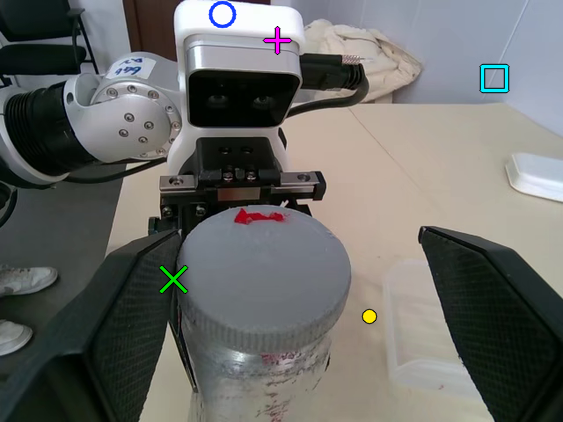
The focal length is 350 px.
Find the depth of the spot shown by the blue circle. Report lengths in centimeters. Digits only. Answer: 11.3
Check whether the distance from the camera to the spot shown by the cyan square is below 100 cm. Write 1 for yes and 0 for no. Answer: 1
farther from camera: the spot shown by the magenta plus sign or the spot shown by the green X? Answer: spot shown by the magenta plus sign
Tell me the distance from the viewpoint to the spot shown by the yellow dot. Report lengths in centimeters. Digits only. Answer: 30.3
